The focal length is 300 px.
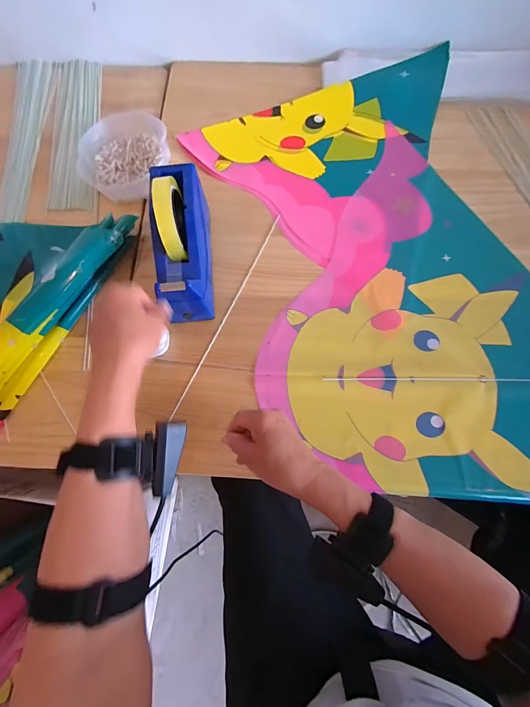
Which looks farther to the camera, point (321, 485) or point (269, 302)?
point (269, 302)

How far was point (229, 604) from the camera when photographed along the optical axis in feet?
1.280

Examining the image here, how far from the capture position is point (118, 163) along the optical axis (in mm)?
532

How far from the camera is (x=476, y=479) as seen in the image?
0.390 m

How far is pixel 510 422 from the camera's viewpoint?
457mm

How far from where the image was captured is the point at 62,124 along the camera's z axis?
0.575 metres

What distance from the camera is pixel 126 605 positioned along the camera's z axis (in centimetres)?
22.5

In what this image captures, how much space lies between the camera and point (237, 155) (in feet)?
1.764

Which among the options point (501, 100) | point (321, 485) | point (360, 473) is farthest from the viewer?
point (501, 100)

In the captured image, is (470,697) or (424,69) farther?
(424,69)

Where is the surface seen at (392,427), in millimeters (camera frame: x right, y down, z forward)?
(175, 103, 410)

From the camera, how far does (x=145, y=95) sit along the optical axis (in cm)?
60.3

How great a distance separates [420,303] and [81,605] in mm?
509

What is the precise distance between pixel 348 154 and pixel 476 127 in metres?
0.245

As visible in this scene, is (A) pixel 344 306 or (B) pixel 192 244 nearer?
(B) pixel 192 244

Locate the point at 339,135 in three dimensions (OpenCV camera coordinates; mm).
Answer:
(136, -397, 547)

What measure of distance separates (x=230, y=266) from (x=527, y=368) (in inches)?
18.56

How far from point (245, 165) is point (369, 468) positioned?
53.4 centimetres

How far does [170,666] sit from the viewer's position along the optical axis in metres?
0.758

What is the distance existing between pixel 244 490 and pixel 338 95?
72.2 centimetres

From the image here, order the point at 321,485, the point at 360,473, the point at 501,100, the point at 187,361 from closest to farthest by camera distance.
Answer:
the point at 321,485 → the point at 360,473 → the point at 187,361 → the point at 501,100

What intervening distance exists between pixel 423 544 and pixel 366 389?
20.1 cm

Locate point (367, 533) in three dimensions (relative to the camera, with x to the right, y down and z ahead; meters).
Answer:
(0.090, 0.159, 0.261)
